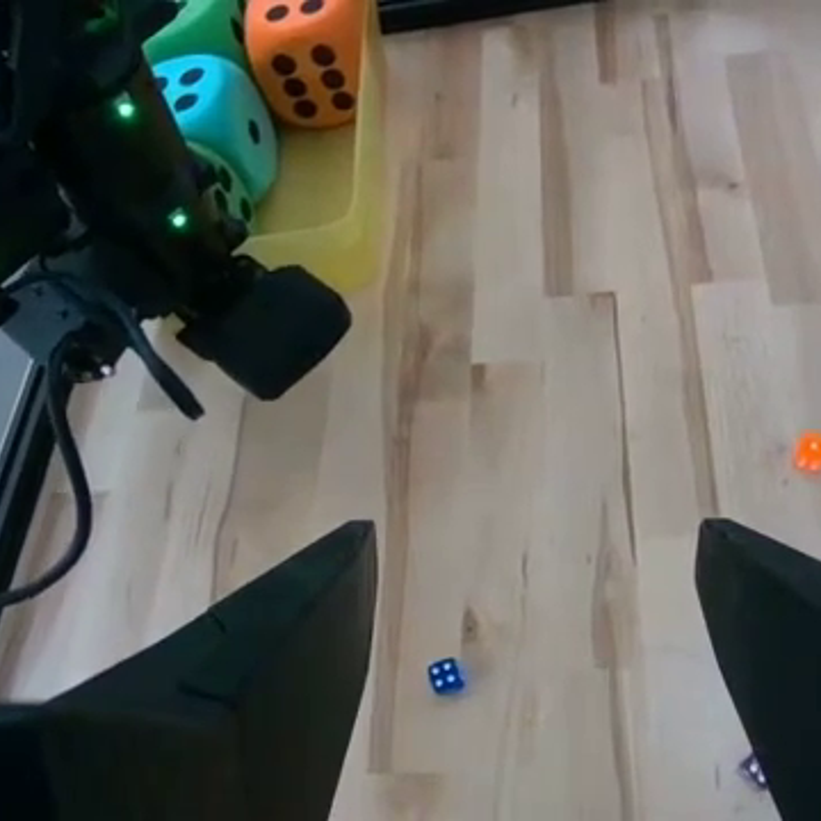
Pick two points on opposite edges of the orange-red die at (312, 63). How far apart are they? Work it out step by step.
Real size ≈ 7.5 cm
Edge pixels: (252, 63), (359, 63)
Size in the image = 359 − 252 = 107 px
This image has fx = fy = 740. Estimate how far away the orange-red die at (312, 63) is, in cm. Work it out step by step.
Distance from the camera = focal length × real size / size in the image = 740 × 7.5 / 107 = 51.9 cm
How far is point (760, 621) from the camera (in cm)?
8.8
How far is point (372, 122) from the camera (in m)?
0.499
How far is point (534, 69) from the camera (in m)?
0.550
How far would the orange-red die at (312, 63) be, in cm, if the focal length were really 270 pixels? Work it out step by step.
Distance from the camera = focal length × real size / size in the image = 270 × 7.5 / 107 = 18.9 cm
